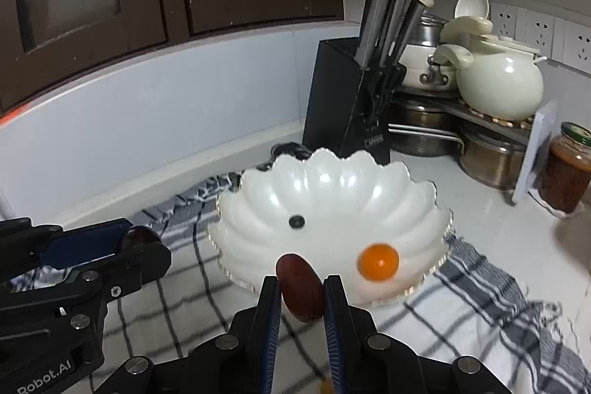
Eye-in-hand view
Which is the closer of the two, the small dark round fruit at pixel (301, 285) or the small orange fruit at pixel (379, 261)?
Answer: The small dark round fruit.
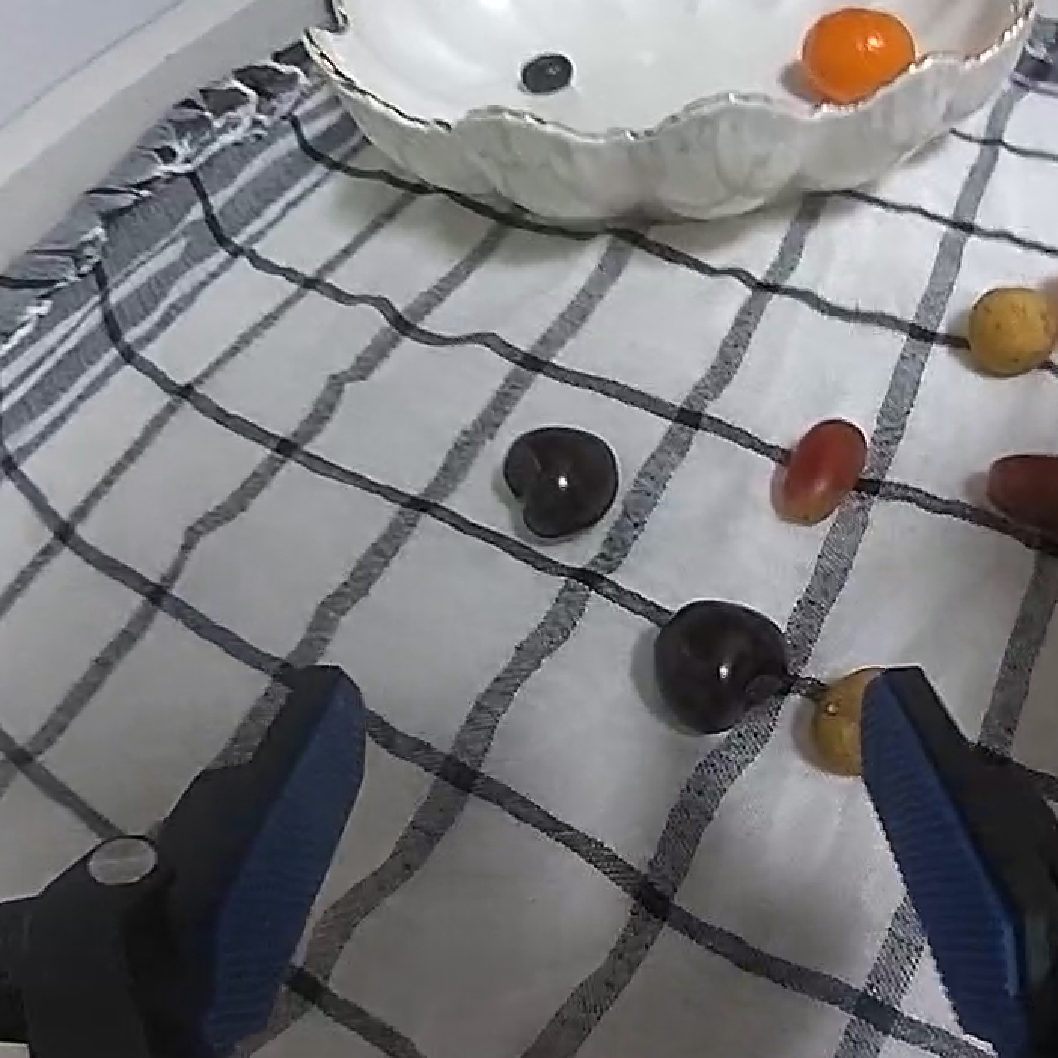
Which is the closer of the two, the white scalloped bowl at pixel (681, 6) or the blueberry at pixel (564, 475)?
Answer: The blueberry.
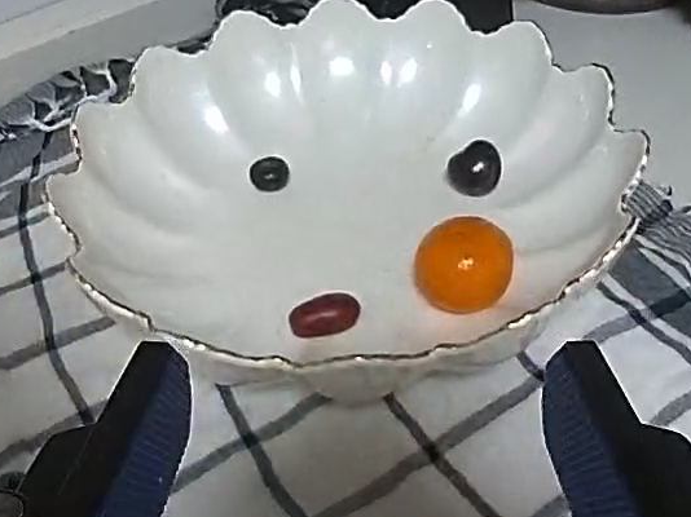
Which is the closer of the two, the small dark round fruit at pixel (472, 172) or the small orange fruit at pixel (466, 255)?
Answer: The small orange fruit.
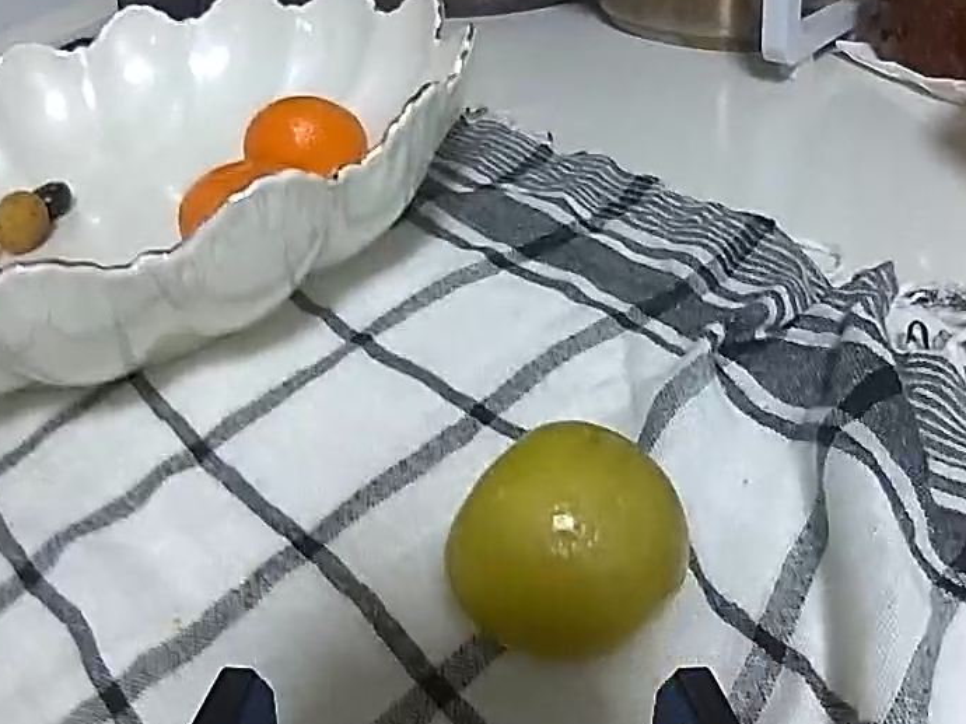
Which is the closer of the two, the white scalloped bowl at pixel (128, 119) or the green fruit at pixel (563, 549)?
Answer: The green fruit.
